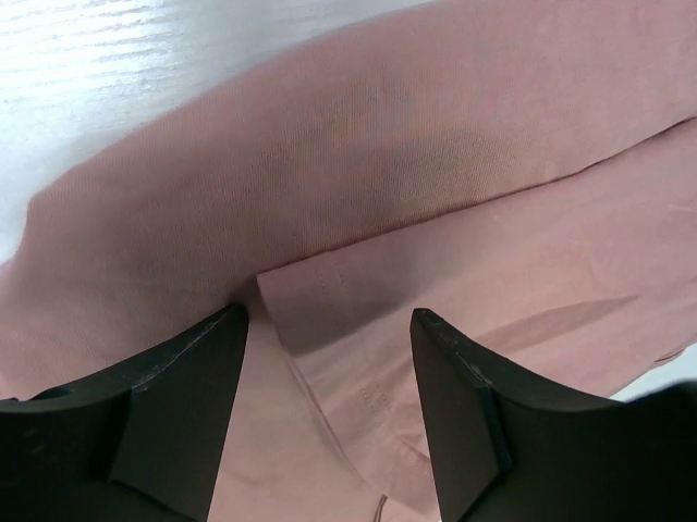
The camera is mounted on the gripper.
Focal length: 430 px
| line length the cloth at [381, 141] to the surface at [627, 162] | 0.103 m. |
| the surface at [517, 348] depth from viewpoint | 0.215 m. |
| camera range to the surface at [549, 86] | 0.130 m. |
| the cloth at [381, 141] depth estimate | 0.124 m. |
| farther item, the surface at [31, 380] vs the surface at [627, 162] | The surface at [627, 162]. |
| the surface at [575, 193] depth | 0.159 m. |
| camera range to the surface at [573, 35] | 0.128 m. |
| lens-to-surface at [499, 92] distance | 0.126 m. |
